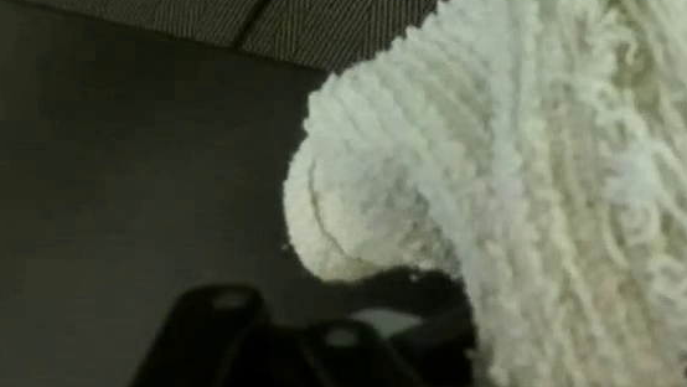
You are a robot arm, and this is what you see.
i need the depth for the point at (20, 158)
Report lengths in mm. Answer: 299 mm
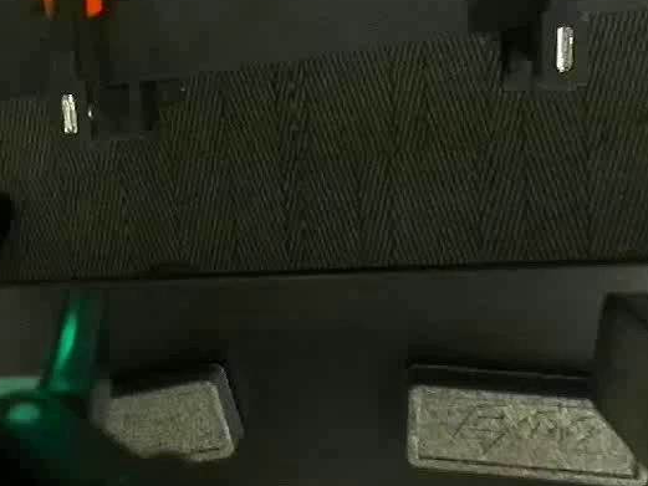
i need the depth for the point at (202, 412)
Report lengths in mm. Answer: 529 mm
